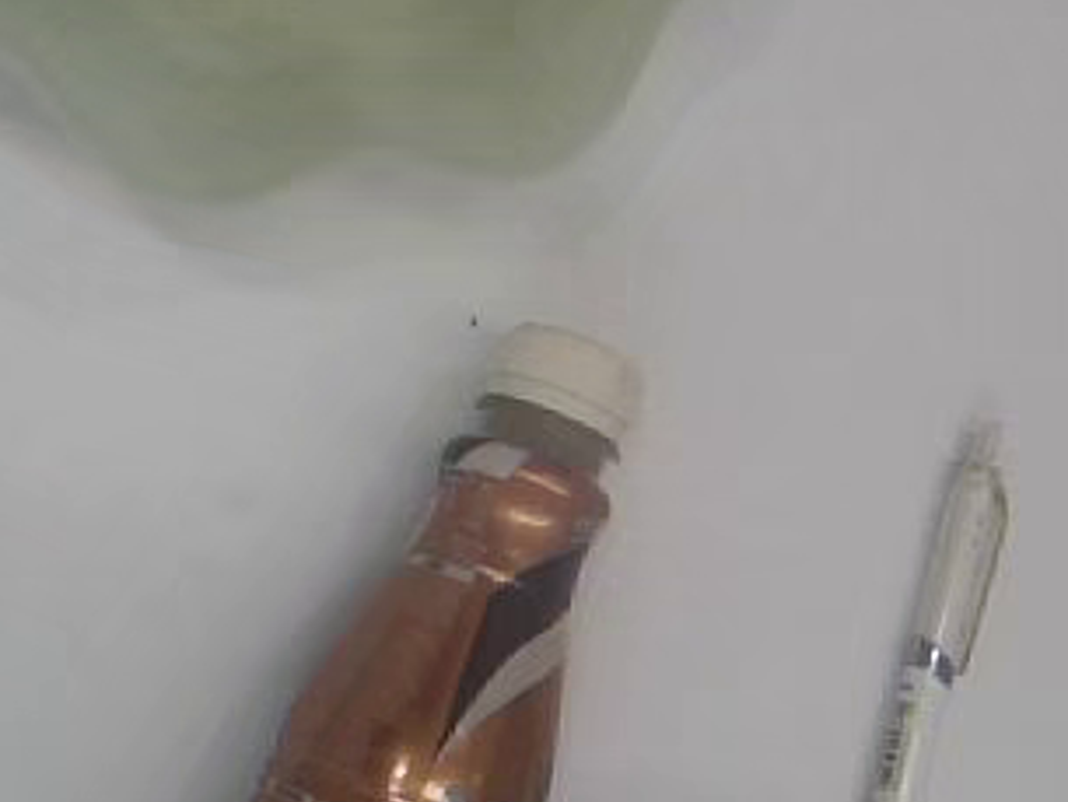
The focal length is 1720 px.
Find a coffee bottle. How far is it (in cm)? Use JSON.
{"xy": [404, 758], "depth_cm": 33.3}
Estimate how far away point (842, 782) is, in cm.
40.3
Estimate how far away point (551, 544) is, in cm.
34.8
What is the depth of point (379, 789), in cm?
33.2
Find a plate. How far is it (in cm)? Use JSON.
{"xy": [446, 40], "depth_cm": 38.5}
